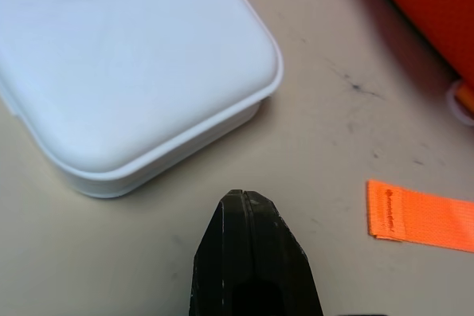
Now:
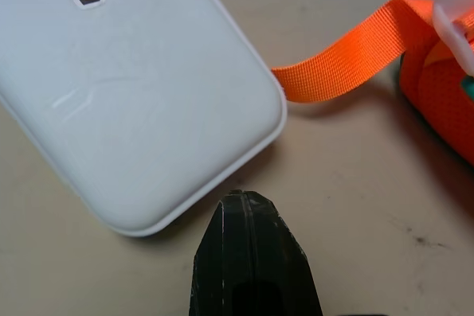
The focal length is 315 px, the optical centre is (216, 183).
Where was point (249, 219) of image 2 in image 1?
on the gripper
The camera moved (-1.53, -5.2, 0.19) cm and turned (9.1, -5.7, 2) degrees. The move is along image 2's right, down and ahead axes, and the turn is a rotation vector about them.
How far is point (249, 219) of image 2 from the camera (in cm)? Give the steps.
Same point in image 1: it moves with the camera, so can't triangulate
Depth ≈ 9.4 cm
